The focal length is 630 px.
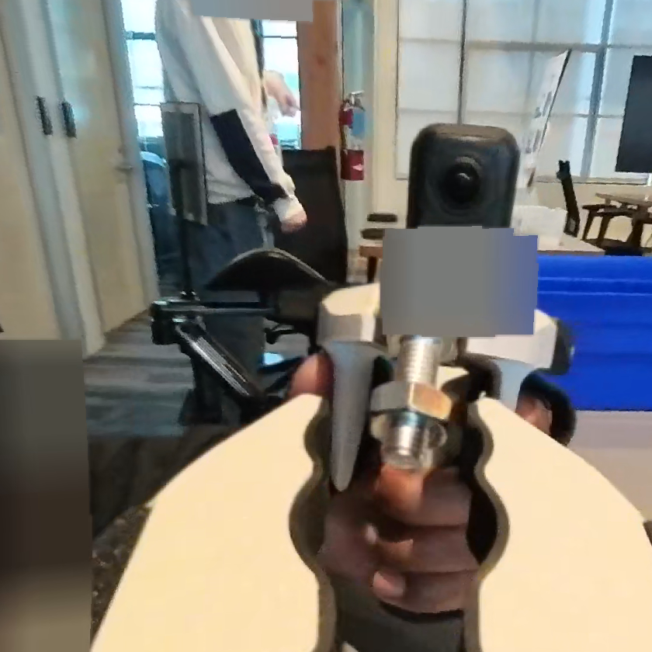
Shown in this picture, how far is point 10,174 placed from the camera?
121.87 inches

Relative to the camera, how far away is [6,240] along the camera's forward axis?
3.002m

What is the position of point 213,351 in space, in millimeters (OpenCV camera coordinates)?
(-104, 31, 621)

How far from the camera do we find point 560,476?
94 mm

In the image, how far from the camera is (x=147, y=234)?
14.936ft

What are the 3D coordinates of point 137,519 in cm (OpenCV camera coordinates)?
(-2.7, 2.8, 8.9)

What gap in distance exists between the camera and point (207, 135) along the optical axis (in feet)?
6.334

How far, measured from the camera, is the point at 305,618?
0.231ft

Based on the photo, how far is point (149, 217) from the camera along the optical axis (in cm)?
462.7

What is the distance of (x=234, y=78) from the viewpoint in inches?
72.84

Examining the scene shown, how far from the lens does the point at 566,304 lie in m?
0.478
